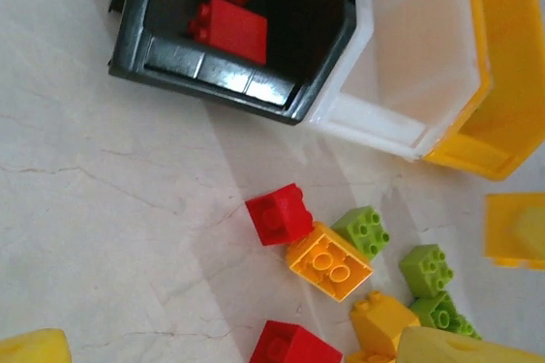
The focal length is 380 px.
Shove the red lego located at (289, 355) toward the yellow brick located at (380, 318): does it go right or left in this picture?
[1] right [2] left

1

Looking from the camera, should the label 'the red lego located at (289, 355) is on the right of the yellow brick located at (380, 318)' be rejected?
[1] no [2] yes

2

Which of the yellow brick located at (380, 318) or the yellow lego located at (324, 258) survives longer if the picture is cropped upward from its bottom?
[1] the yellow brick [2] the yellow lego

2

